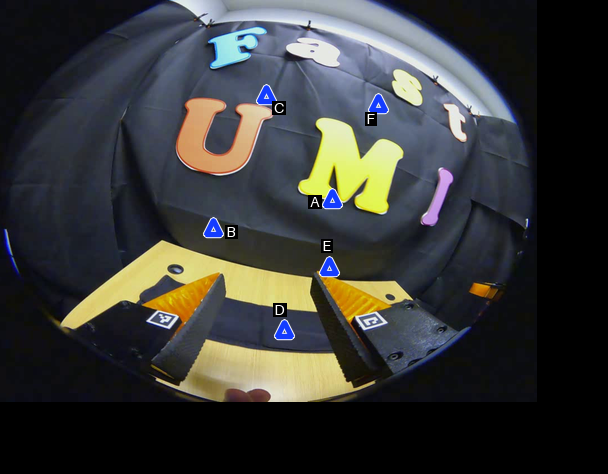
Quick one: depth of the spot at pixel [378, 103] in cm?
50.1
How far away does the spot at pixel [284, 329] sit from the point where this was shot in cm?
35.8
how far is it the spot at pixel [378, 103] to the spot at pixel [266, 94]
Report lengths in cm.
43.5
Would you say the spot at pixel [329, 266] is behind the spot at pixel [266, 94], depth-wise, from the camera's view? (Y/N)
Y
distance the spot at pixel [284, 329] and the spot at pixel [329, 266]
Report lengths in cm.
37.1
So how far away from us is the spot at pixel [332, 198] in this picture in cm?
58.5
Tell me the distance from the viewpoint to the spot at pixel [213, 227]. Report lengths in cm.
60.9
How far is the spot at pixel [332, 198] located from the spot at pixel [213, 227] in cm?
43.1
